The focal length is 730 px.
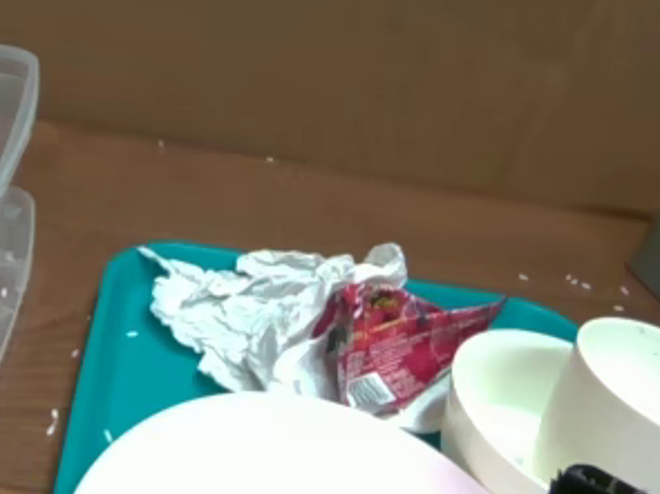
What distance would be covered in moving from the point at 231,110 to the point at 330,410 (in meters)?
0.33

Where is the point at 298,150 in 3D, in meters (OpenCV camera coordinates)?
(-0.028, -0.082, 0.625)

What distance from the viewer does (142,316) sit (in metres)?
0.38

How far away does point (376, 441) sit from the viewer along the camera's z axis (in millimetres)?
331

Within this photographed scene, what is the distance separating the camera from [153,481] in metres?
0.28

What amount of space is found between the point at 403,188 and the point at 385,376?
28.5cm

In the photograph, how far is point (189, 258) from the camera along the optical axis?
0.43 meters

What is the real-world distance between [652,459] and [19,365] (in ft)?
0.88

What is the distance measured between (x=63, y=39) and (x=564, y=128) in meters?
0.43

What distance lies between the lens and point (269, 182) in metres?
0.58

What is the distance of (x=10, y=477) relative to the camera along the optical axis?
0.28 meters

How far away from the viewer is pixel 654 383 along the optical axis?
343 mm

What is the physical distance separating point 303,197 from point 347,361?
229 millimetres

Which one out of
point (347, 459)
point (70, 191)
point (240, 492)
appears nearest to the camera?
point (240, 492)

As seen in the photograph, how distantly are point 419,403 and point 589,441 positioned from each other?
91 mm

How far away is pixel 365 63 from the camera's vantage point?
1.953ft

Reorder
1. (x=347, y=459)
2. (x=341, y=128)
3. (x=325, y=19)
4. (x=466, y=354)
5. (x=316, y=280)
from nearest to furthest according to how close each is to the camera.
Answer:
(x=347, y=459) < (x=466, y=354) < (x=316, y=280) < (x=325, y=19) < (x=341, y=128)

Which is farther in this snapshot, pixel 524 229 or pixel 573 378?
pixel 524 229

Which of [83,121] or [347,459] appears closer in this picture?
[347,459]

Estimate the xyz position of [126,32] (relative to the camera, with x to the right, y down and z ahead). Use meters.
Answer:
(-0.156, -0.166, 0.540)

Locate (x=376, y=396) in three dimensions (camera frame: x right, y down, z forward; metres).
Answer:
(0.021, 0.072, 0.361)

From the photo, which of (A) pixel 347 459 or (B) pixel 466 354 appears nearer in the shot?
(A) pixel 347 459

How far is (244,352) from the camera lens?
1.217 ft
